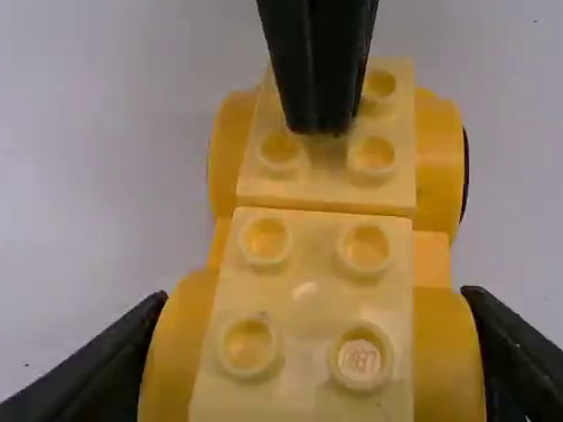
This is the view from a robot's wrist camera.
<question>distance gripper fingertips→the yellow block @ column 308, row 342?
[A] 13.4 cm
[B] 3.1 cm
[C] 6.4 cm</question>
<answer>B</answer>
